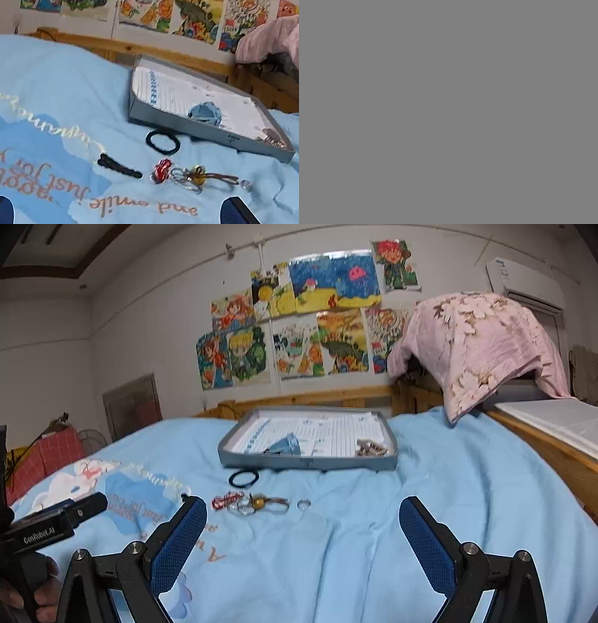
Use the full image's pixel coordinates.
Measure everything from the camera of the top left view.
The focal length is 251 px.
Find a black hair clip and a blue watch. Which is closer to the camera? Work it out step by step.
Black hair clip: pixel (116, 166), depth ≈ 30.7 cm
Blue watch: pixel (204, 112), depth ≈ 41.8 cm
Compare the depths: 30.7 < 41.8
Closer: black hair clip
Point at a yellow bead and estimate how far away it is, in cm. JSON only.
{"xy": [196, 177], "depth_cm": 33.2}
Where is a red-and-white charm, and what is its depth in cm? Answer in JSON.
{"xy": [160, 170], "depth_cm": 32.5}
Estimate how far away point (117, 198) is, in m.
0.257
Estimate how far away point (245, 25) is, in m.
1.126
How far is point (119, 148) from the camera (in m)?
0.339
